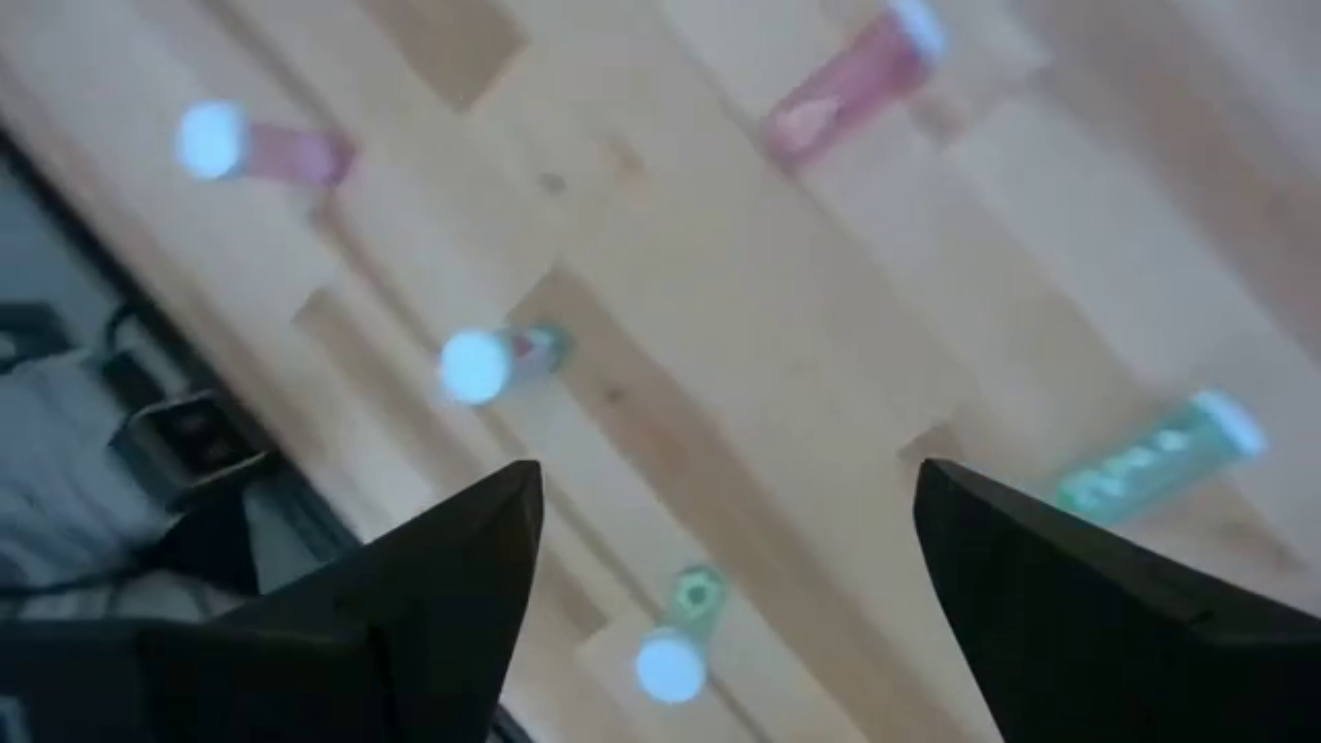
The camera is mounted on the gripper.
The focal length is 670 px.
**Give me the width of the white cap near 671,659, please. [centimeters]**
2.5 centimeters

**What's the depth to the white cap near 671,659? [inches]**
9.5 inches

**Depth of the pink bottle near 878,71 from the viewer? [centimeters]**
24.0 centimeters

